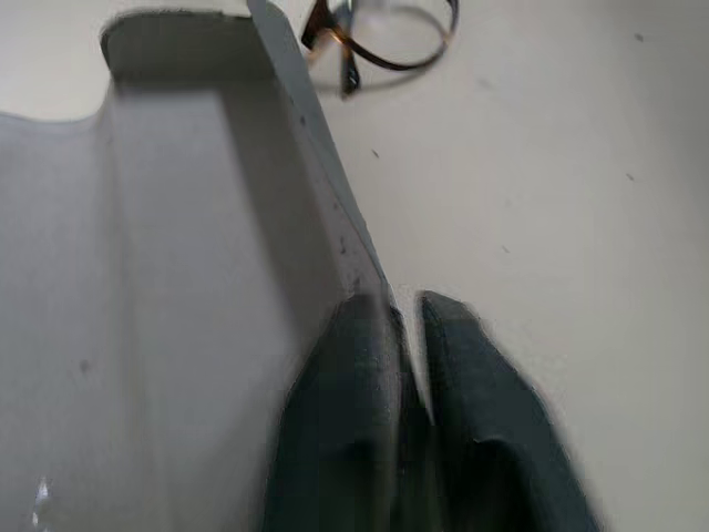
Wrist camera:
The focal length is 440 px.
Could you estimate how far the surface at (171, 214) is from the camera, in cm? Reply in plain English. From the viewpoint of this photo, the surface at (171, 214) is 12.9 centimetres away.
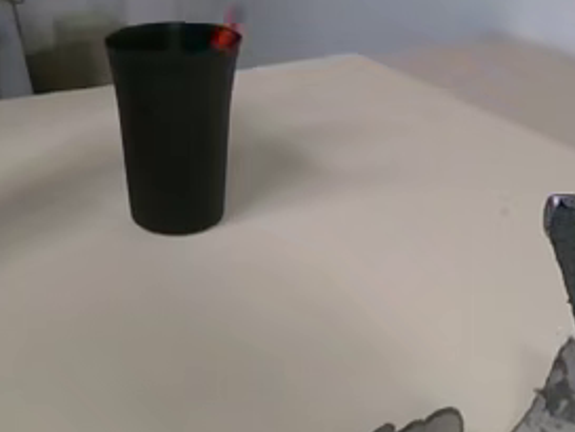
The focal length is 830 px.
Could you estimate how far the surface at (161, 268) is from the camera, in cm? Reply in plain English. From the viewpoint of this photo, the surface at (161, 268) is 47.2 centimetres away.
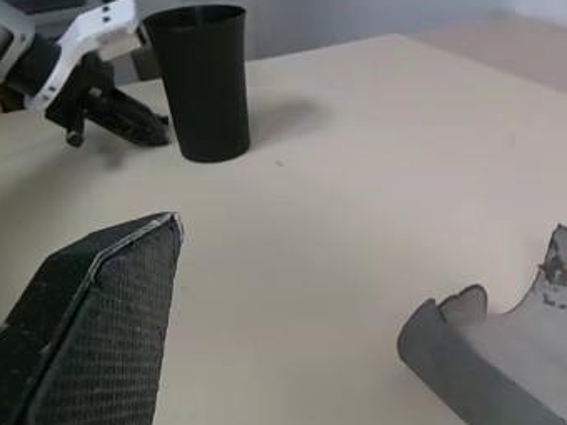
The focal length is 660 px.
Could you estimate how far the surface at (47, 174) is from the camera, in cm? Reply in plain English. From the viewpoint of this photo, the surface at (47, 174) is 56.3 centimetres away.
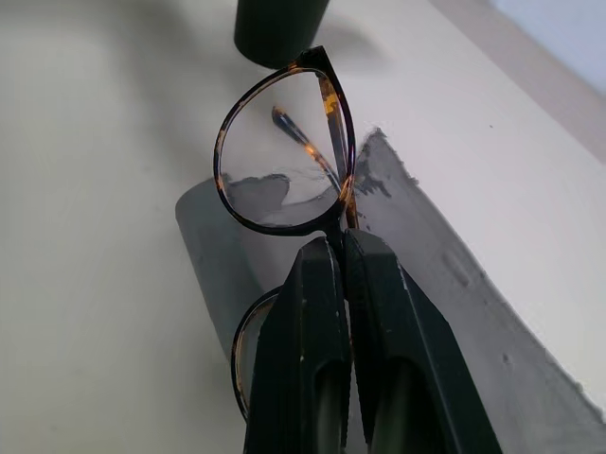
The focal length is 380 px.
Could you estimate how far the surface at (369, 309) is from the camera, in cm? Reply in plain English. From the viewpoint of this photo, the surface at (369, 309) is 6.6 centimetres away.
